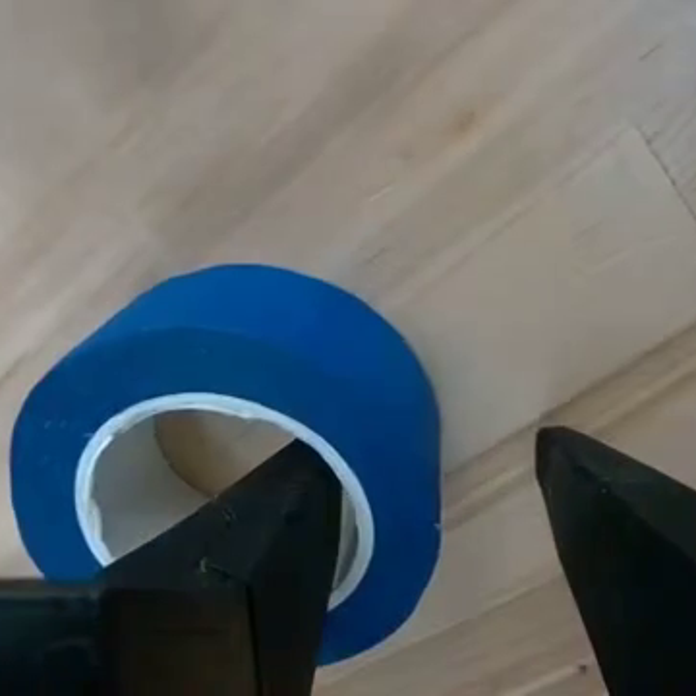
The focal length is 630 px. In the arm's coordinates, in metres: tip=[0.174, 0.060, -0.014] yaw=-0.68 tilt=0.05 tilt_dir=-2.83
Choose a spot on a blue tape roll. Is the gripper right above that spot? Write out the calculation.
Blue tape roll: at (232, 368)
Spot straight below the gripper: (447, 462)
Offset right in the image ≈ -0.029 m
Offset up in the image ≈ 0.027 m
Image right, in the arm's axes = (cos(yaw), sin(yaw)) = (cos(-0.68), sin(-0.68)) = (0.778, -0.629)
Image up, in the arm's axes = (-sin(yaw), cos(yaw)) = (0.629, 0.778)
Move = offset right × image right + offset up × image up = -0.029 × (0.778, -0.629) + 0.027 × (0.629, 0.778) = (-0.006, 0.039) m
Goal = tip + move = (0.174, 0.060) + (-0.006, 0.039) = (0.168, 0.099) m
Length of the move = √((-0.006)² + 0.039²) = 0.039 m
Lined up (within 0.02 m)? 0.039 ≥ 0.02, so no
